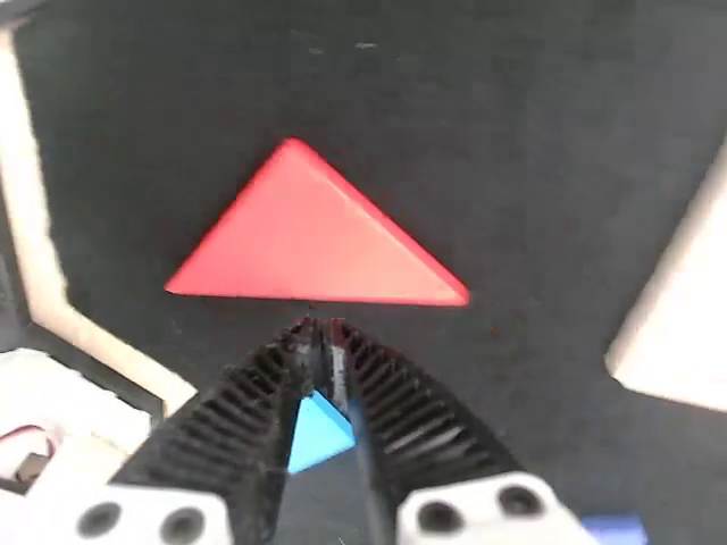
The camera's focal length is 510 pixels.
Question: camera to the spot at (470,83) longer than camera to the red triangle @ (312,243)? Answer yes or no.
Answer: no

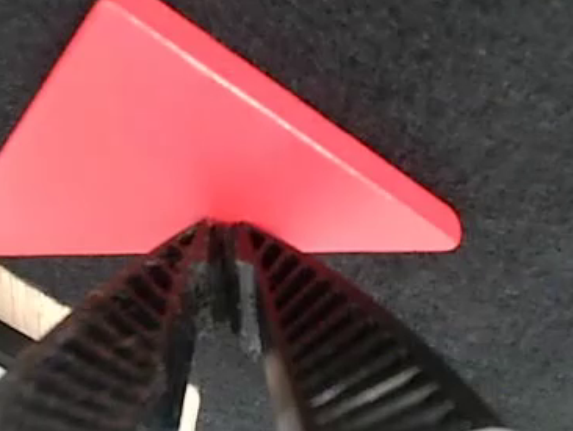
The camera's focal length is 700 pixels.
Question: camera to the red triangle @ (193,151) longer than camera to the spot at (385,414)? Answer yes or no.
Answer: yes

